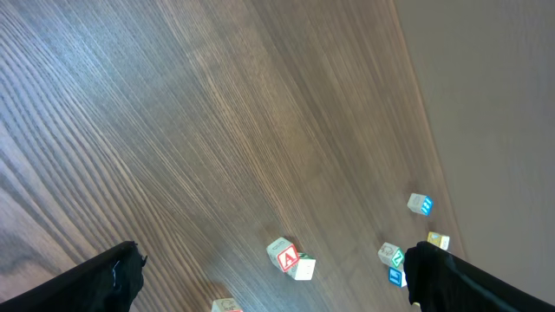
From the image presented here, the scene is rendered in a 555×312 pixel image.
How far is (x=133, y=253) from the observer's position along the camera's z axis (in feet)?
0.301

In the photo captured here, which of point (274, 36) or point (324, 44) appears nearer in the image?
point (274, 36)

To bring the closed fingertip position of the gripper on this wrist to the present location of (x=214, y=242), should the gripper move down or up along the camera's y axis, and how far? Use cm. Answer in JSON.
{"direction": "down", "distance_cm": 7.4}

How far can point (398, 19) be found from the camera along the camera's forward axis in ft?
1.623

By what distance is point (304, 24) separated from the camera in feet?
1.301

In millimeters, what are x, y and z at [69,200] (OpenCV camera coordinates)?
(-206, 43, 275)

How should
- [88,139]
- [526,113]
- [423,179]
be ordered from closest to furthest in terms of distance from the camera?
[88,139], [526,113], [423,179]

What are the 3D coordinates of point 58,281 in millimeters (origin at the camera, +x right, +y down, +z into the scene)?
(-52, 29, 65)

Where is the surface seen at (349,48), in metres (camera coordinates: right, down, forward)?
(0.111, -0.170, 0.442)

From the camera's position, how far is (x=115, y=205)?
0.295 metres

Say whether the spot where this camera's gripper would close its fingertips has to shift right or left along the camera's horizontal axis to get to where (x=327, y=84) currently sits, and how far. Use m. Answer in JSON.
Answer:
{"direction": "right", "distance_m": 0.075}

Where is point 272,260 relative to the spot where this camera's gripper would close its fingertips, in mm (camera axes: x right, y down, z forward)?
(-7, 110, 295)

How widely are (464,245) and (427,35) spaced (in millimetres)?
514

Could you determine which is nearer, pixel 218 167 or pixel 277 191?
pixel 218 167

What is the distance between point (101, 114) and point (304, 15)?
290mm

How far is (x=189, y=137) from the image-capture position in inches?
12.93

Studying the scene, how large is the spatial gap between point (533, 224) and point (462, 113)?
251mm

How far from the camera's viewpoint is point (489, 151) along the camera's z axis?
0.507 m

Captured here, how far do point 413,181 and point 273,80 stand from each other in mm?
358

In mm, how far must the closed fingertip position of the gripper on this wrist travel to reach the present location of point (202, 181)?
261

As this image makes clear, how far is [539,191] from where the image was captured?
479 mm

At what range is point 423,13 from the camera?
0.464m

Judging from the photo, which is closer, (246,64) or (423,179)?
(246,64)

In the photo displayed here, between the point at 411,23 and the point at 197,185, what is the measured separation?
0.450 meters

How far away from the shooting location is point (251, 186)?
0.375 meters

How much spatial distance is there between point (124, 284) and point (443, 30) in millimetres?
546

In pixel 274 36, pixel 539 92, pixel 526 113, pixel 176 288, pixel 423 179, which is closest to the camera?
pixel 176 288
